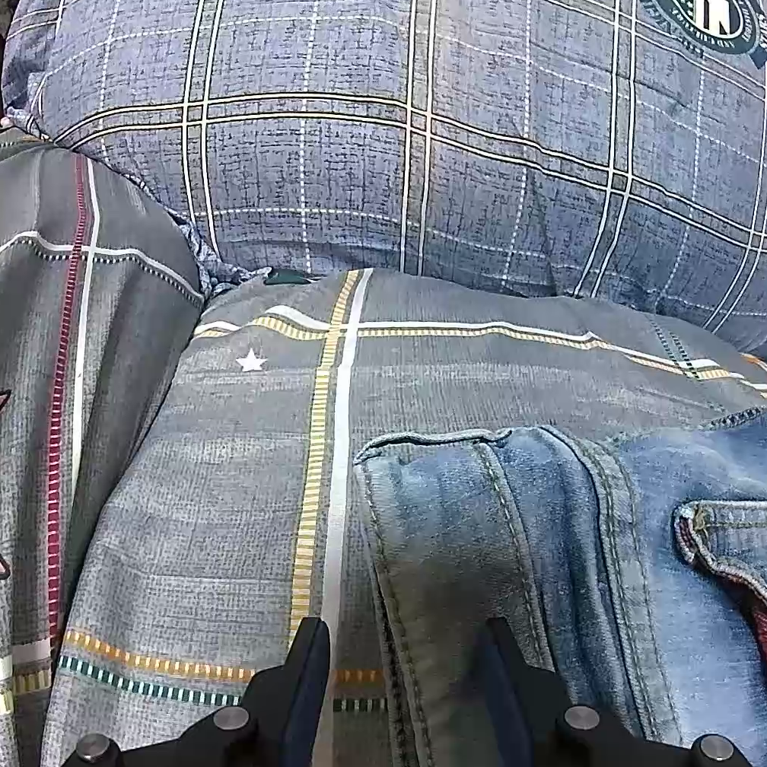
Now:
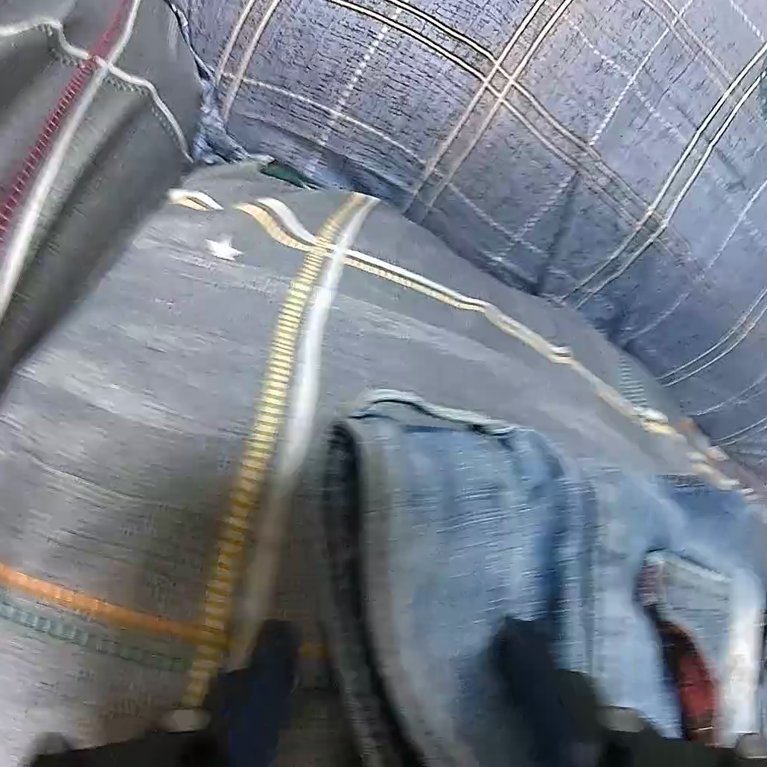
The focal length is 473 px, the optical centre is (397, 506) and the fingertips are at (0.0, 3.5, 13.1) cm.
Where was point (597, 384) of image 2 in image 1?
[632, 356]
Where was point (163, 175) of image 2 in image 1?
[182, 317]
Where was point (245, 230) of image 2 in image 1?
[264, 339]
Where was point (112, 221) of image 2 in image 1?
[150, 369]
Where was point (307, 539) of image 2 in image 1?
[364, 579]
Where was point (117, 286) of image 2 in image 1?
[170, 420]
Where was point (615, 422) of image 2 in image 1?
[660, 386]
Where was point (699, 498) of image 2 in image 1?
[758, 430]
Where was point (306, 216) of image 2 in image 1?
[313, 308]
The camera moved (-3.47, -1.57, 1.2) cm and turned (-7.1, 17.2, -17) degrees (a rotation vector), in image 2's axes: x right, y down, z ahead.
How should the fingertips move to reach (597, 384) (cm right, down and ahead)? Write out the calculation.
Same point in image 1: (632, 356)
Lens distortion: too large to triangulate
Depth: about 28.1 cm
Right of the camera: about 13.0 cm
Down from the camera: about -7.9 cm
From the fingertips = (right, down, depth) - fingertips = (13.0, -7.9, 28.1) - (0.0, 3.5, 13.1) = (13.0, -11.4, 15.0) cm
Between the fingers? no
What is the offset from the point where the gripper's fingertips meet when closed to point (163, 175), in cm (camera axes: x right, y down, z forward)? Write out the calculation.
Same point in image 1: (182, 317)
Lens distortion: too large to triangulate
Depth: about 17.5 cm
Right of the camera: about -12.0 cm
Down from the camera: about -17.0 cm
From the fingertips = (right, down, depth) - fingertips = (-12.0, -17.0, 17.5) - (0.0, 3.5, 13.1) = (-12.0, -20.5, 4.4) cm
Between the fingers? no
